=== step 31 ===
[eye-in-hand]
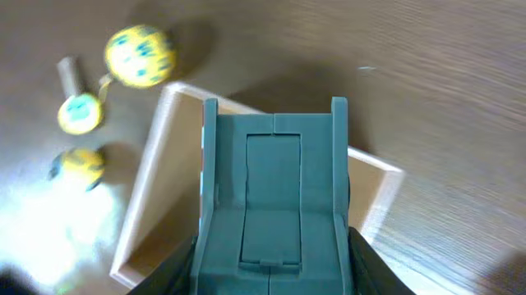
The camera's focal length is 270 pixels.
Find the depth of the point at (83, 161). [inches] Around 13.1 inches
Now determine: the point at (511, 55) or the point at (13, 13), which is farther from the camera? The point at (13, 13)
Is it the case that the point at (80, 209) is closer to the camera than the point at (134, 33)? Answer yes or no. No
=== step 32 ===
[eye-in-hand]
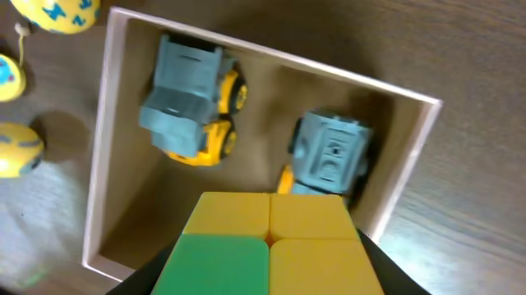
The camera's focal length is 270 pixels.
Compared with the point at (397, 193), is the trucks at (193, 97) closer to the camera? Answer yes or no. No
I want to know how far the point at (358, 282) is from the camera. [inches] Around 2.4 inches
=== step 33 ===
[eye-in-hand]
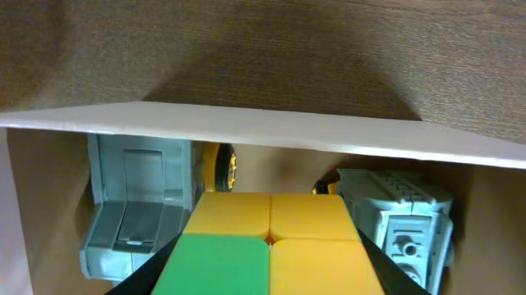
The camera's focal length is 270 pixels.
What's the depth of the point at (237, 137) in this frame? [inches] Around 3.1 inches
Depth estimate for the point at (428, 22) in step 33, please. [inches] Around 6.2 inches
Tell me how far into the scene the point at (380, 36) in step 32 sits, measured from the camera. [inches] Around 8.8 inches
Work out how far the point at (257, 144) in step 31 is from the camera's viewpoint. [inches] Around 3.5 inches
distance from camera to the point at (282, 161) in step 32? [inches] Around 10.3 inches
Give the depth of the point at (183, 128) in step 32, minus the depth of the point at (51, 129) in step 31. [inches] -8.1 inches
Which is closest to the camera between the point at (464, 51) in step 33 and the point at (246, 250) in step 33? The point at (246, 250) in step 33
